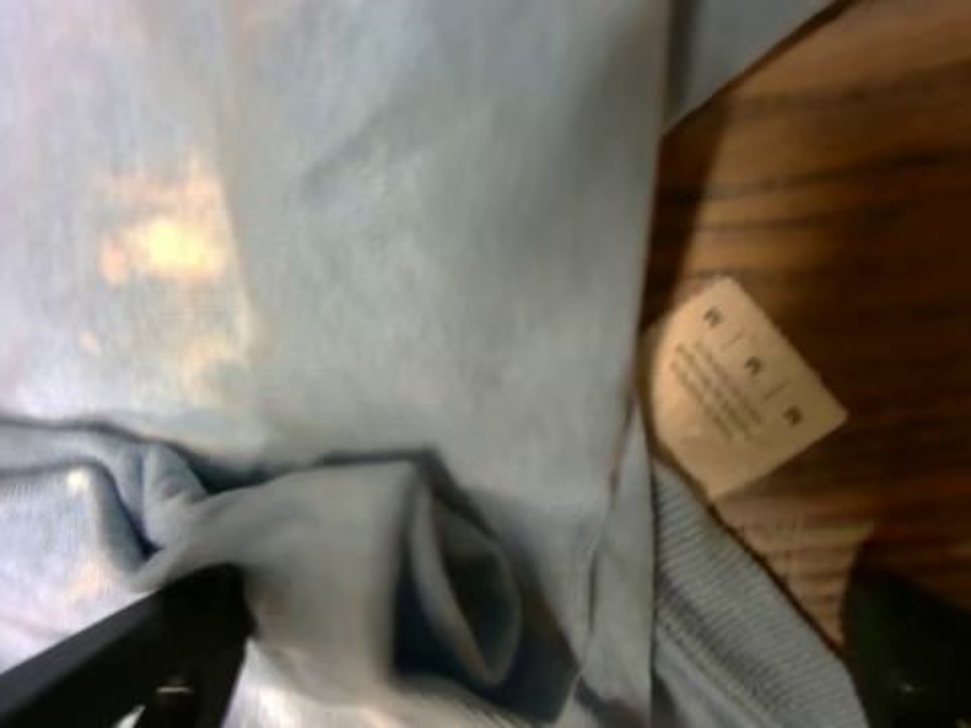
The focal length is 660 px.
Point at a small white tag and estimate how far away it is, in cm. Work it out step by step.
Position in the image: (741, 405)
Edge pixels: (665, 320), (778, 464)
Size in the image = sqrt((778 - 665)^2 + (464 - 320)^2) = 183 px
Physical size: about 2.6 cm
Depth = focal length * physical size / size in the image = 660 * 2.6 / 183 = 9.4 cm
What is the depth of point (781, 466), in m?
0.094
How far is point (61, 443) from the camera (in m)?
0.110
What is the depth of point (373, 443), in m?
0.092
